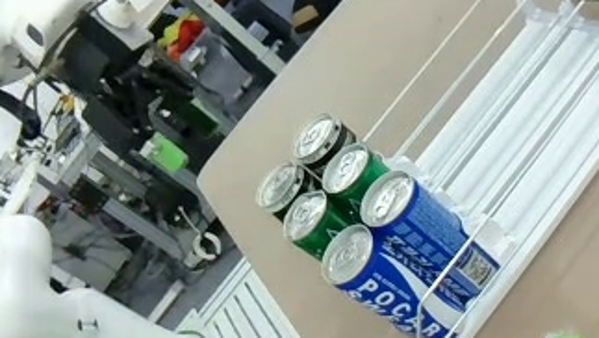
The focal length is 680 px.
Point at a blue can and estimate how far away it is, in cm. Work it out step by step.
Position in the image: (423, 234)
Edge pixels: (404, 263), (449, 211)
Size in pixels = sqrt((449 - 404)**2 + (263 - 211)**2) = 69 px
True size ~ 5.5 cm
Depth = focal length * true size / size in pixels = 680 * 5.5 / 69 = 54.2 cm
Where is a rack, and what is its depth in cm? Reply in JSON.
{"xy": [525, 123], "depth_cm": 68.1}
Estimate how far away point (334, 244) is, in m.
0.537
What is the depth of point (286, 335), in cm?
98.4
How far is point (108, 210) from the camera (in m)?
2.666
